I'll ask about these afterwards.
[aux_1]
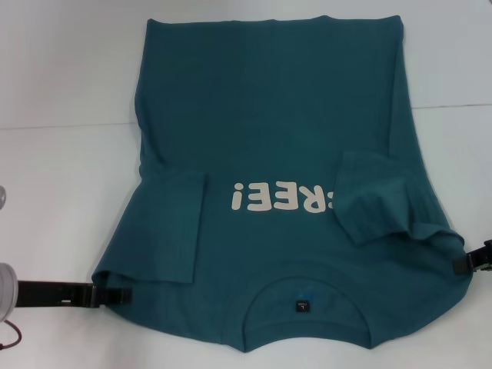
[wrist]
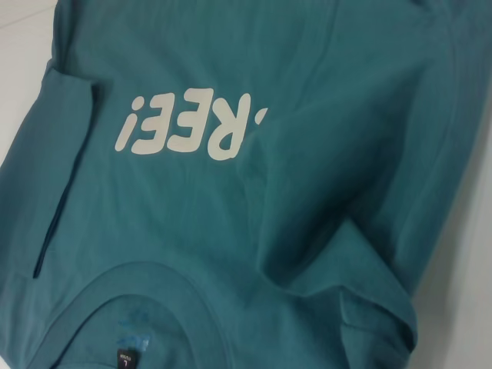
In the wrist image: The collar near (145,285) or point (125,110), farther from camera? point (125,110)
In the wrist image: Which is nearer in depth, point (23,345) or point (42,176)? point (23,345)
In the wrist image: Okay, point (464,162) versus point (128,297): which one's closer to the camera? point (464,162)
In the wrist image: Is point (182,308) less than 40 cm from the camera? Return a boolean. True
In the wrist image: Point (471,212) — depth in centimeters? 22.8
